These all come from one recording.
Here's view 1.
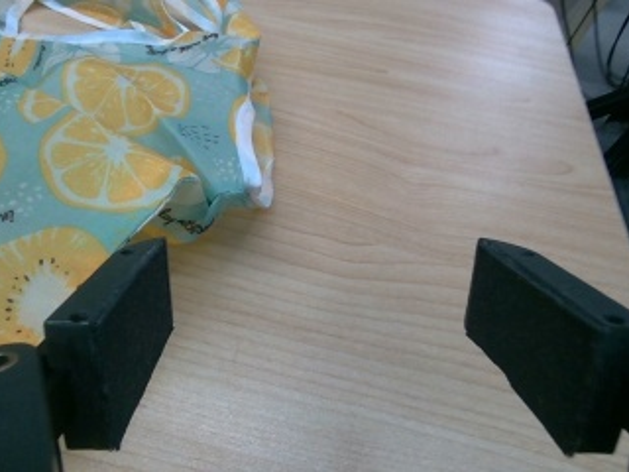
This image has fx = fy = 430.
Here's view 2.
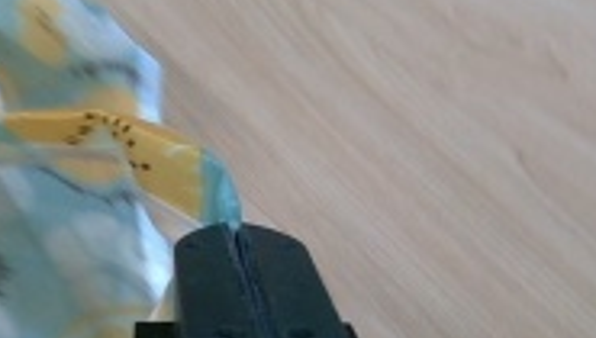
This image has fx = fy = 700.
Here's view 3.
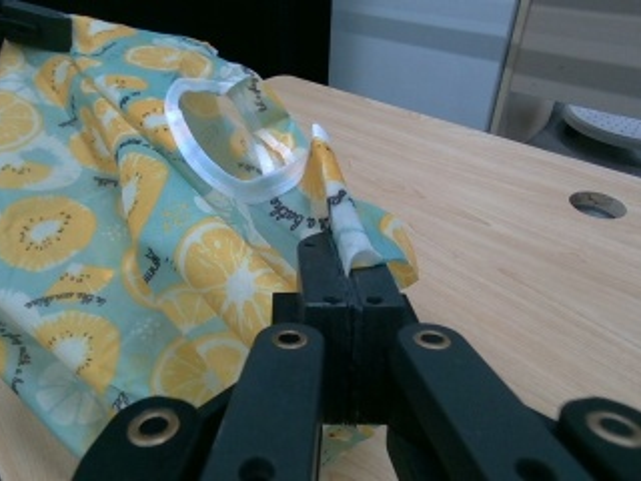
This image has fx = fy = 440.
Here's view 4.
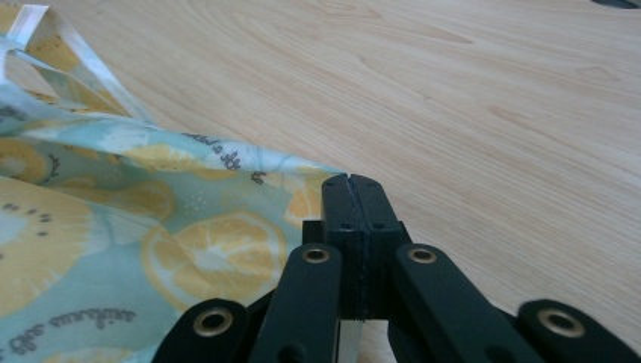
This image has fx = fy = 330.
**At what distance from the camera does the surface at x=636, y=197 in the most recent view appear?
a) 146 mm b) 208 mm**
a) 146 mm

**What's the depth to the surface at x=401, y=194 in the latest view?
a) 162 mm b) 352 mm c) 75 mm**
a) 162 mm

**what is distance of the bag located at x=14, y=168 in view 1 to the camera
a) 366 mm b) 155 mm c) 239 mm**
b) 155 mm

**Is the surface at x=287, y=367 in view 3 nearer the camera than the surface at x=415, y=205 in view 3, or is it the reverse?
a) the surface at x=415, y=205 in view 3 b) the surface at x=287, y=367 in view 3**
b) the surface at x=287, y=367 in view 3

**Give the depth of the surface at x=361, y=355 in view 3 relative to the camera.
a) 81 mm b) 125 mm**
a) 81 mm

